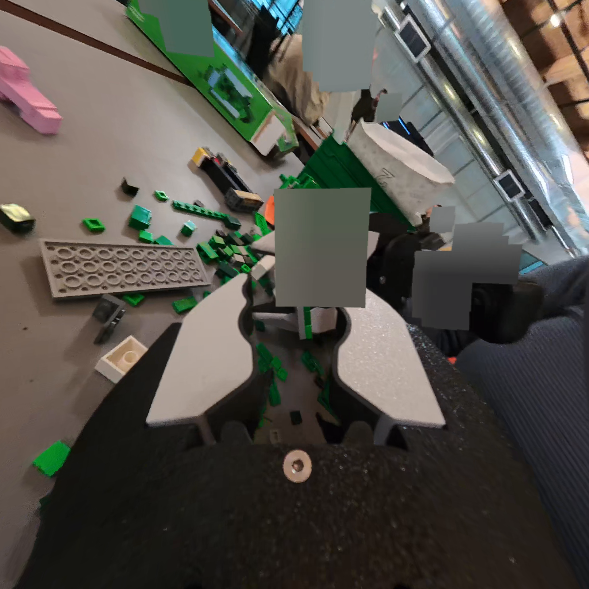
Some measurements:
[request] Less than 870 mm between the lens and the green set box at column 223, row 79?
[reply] Yep.
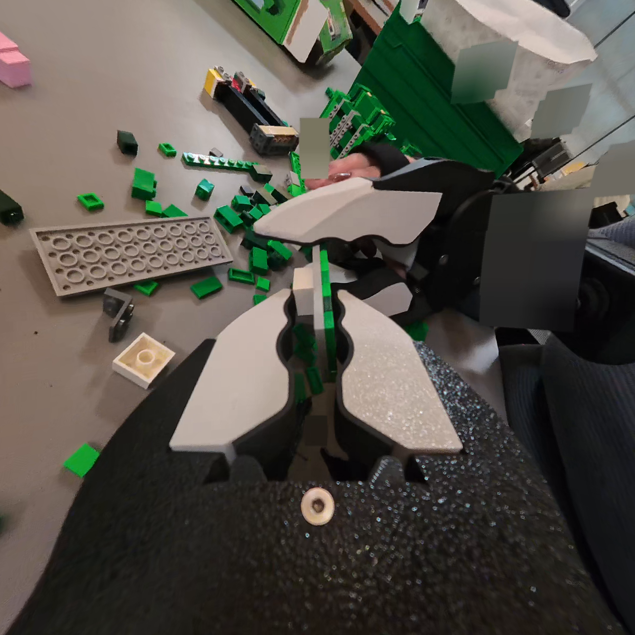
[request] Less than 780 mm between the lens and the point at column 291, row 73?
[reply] Yep.
